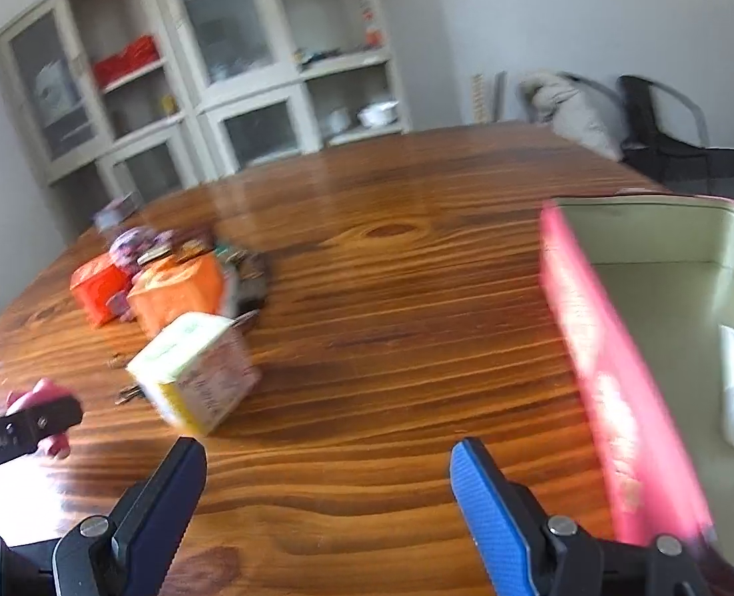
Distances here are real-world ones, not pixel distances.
The straight-line distance between the spot at pixel (223,213) and the spot at pixel (380,175) is 225 mm.
Comparing the spot at pixel (223,213) and the spot at pixel (242,566), the smaller distance from the camera belongs to the spot at pixel (242,566).
As for the spot at pixel (425,307) and the spot at pixel (232,27), the farther away is the spot at pixel (232,27).
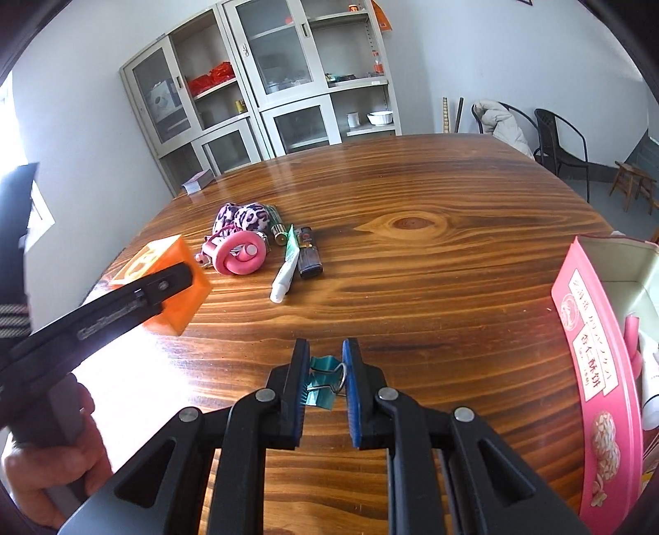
The straight-line distance between the spot at pixel (364,164) and the spot at pixel (337,230) is 227 mm.
Comparing the spot at pixel (337,230) and the spot at pixel (291,132), the smaller distance from the camera belongs to the spot at pixel (337,230).
As for the spot at pixel (340,72) and the spot at pixel (215,123), the farther away is the spot at pixel (215,123).
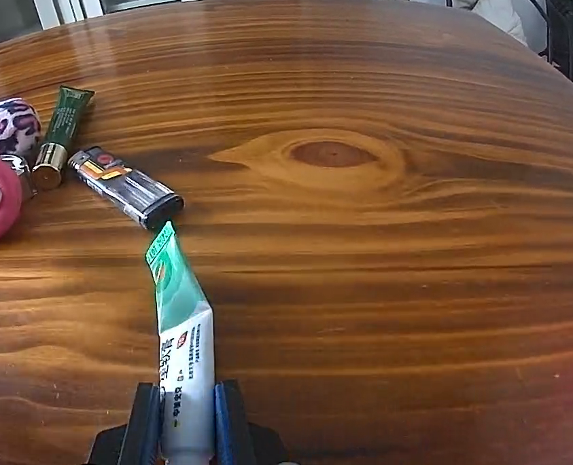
The straight-line distance between the spot at pixel (243,221) and the spot at pixel (277,320) is 56 mm.
Comparing the spot at pixel (196,364) and the spot at pixel (134,303), the smaller distance from the camera belongs to the spot at pixel (196,364).
As for the spot at pixel (27,49) and the spot at pixel (243,221), the farther away is the spot at pixel (27,49).
